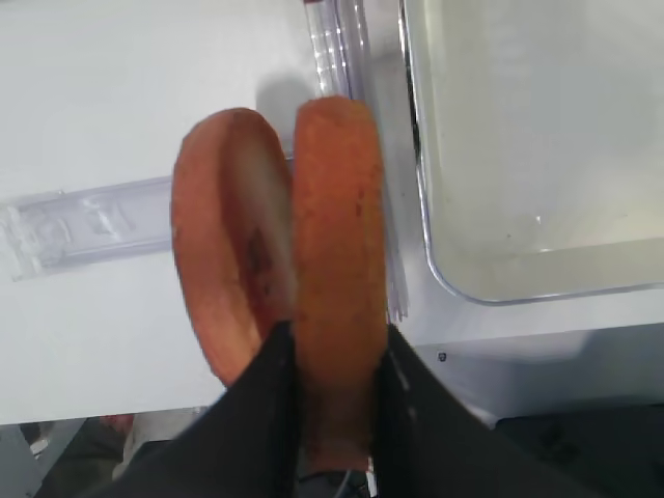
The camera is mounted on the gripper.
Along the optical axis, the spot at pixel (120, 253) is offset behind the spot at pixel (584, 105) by 45 mm.
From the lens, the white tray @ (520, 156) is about 213 mm away.
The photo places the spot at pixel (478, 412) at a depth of 537 mm.
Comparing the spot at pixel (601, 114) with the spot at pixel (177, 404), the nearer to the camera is the spot at pixel (601, 114).
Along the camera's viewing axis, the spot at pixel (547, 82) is 200 mm out.
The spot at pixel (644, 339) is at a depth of 477 mm.
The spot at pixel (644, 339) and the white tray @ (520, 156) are 364 mm apart.
